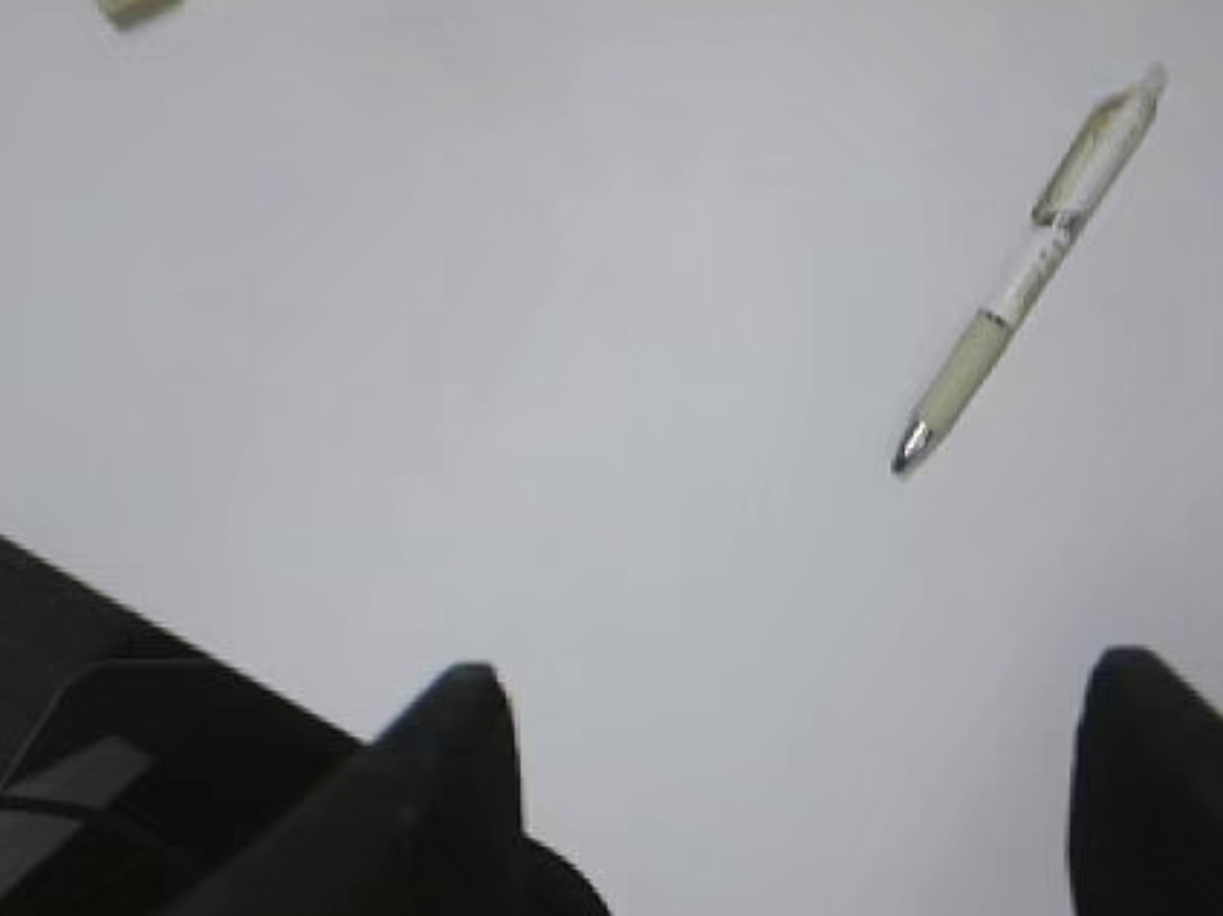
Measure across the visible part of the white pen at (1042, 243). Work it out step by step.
Actual size ≈ 14.2 cm
Endpoints: (898, 475), (1154, 66)
Size in the image = √((1154 − 898)² + (475 − 66)²) = 483 px
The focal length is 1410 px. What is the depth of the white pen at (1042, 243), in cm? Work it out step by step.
Distance from the camera = focal length × actual size ÷ size in the image = 1410 × 14.2 ÷ 483 = 41.5 cm
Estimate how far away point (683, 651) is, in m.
0.405
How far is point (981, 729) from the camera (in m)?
0.402
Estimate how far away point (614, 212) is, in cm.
41.8
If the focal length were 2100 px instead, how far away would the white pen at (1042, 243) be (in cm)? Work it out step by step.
Distance from the camera = focal length × actual size ÷ size in the image = 2100 × 14.2 ÷ 483 = 61.7 cm
